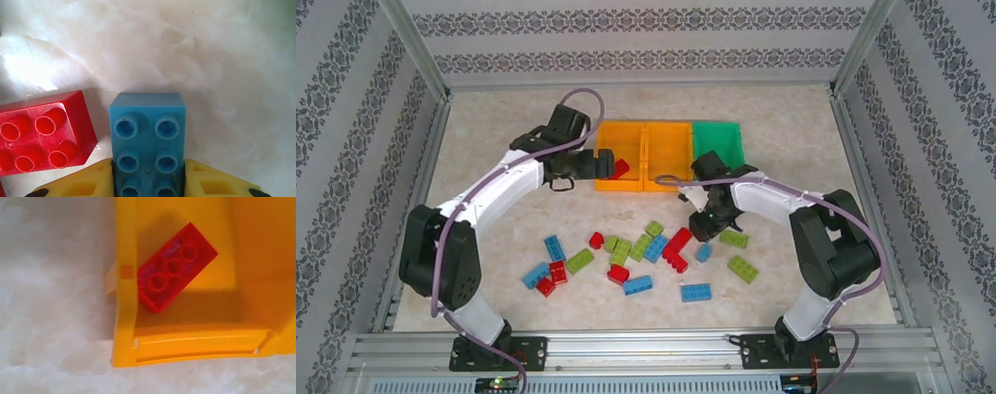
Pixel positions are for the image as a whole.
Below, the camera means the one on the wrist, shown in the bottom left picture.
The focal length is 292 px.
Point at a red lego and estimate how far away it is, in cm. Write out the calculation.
Location: (176, 268)
Opposite edges: (157, 253), (187, 284)
Apparent size = sqrt((187 - 157)^2 + (284 - 253)^2) = 43 px
Actual size: about 3.2 cm
Distance from the camera = focal length * actual size / apparent size = 292 * 3.2 / 43 = 21.7 cm
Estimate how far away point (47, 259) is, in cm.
21.5
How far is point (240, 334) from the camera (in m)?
0.19
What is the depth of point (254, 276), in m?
0.23
